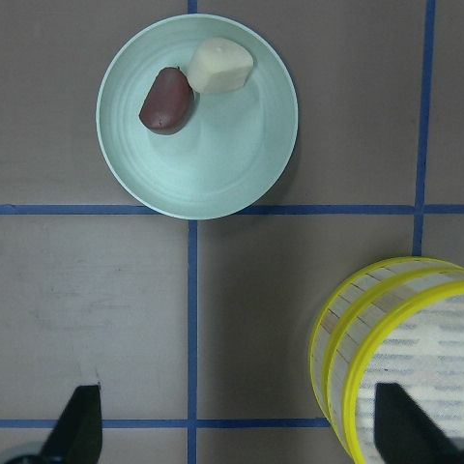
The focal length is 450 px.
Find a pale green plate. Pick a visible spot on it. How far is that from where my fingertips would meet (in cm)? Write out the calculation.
Where the fingertips would meet: at (234, 394), depth: about 16.0 cm
Pale green plate: at (207, 171), depth: about 47.0 cm
Ahead = object depth - fingertip depth = 47.0 - 16.0 = 31.0 cm
Right of the fingertips: about -0.6 cm
Down from the fingertips: about -12.1 cm
Straight-line distance = sqrt(ahead^2 + right^2 + down^2) = sqrt(31.0^2 + (-0.6)^2 + (-12.1)^2) = 33.3 cm
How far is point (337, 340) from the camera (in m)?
0.422
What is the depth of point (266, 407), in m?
0.500
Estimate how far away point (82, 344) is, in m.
0.492
